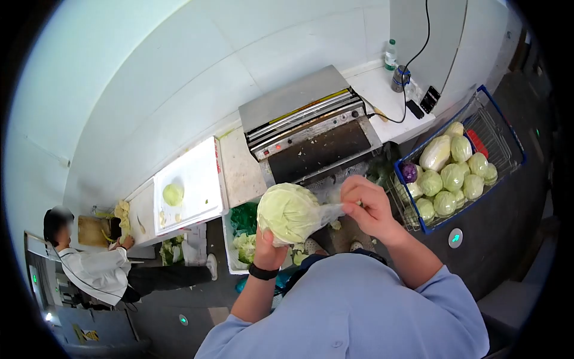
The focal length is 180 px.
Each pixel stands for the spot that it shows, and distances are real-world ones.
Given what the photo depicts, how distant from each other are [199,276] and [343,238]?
3.924 feet

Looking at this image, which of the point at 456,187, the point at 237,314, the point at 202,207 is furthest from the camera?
the point at 202,207

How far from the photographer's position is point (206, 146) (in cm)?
98.3

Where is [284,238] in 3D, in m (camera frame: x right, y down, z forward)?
(-0.003, 0.110, 0.304)

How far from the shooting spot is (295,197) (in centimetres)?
31.5

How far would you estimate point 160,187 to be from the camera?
1.06 metres

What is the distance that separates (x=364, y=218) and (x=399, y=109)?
29.48 inches

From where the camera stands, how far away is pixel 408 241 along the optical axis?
0.27m

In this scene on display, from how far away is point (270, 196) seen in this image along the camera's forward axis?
32.6cm

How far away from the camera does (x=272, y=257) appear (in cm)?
35.1

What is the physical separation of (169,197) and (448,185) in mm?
1386

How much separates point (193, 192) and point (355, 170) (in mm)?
1004

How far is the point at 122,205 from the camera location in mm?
1199

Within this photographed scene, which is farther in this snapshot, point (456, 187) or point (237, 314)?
point (456, 187)

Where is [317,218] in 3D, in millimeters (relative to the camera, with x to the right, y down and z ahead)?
(57, 79, 322)

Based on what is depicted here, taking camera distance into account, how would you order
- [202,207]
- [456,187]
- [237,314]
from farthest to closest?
[202,207], [456,187], [237,314]

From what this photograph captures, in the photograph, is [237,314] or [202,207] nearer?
[237,314]

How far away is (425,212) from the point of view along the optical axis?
62.5 cm

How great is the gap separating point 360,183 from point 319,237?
1.21 m

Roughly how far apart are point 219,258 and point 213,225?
0.35 m

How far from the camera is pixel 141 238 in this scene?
102.5cm

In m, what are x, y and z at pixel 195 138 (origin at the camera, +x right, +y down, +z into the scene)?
(-0.554, -0.223, 1.016)

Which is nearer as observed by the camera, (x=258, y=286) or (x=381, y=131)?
(x=258, y=286)
